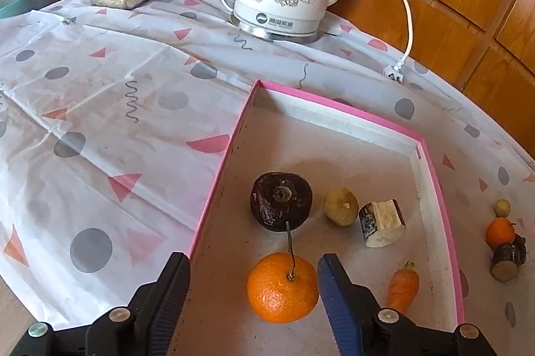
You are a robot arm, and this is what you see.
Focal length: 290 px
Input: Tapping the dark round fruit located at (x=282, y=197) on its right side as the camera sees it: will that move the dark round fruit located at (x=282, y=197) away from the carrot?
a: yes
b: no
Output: a: yes
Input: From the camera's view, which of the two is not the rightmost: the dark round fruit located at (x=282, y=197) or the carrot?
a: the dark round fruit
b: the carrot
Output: a: the dark round fruit
